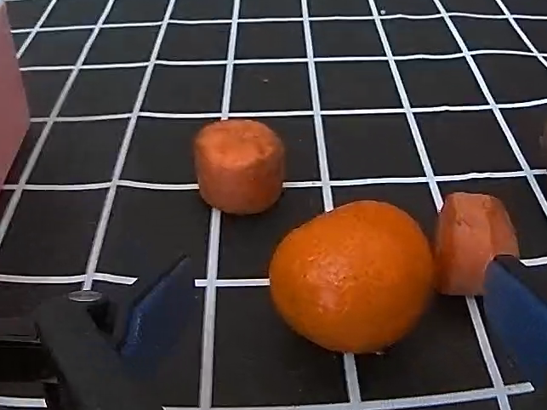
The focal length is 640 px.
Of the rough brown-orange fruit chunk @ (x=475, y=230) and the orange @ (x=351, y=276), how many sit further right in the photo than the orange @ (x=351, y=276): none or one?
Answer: one
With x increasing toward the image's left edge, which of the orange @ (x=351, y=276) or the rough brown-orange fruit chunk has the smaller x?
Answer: the rough brown-orange fruit chunk
